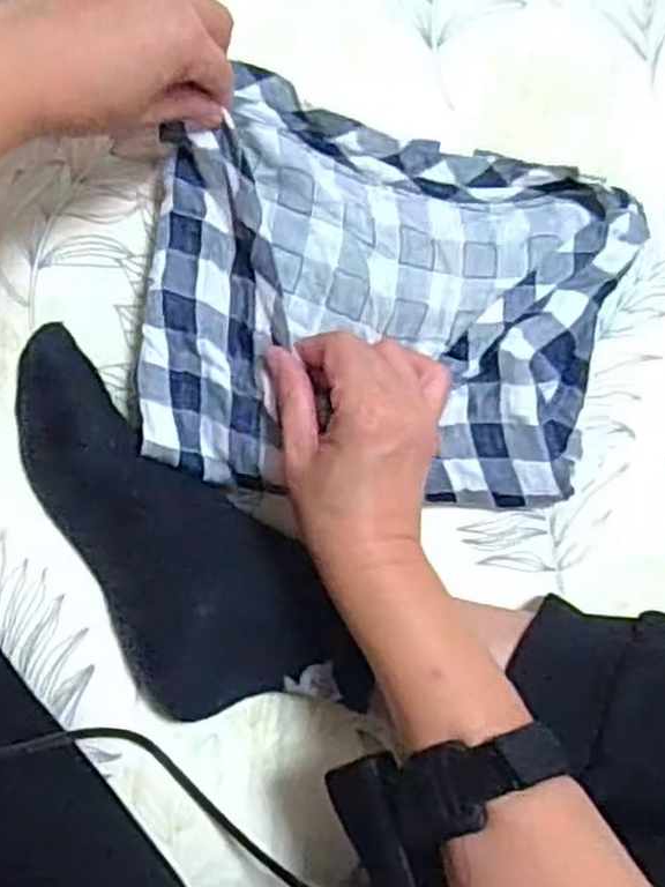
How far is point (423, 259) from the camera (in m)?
0.454
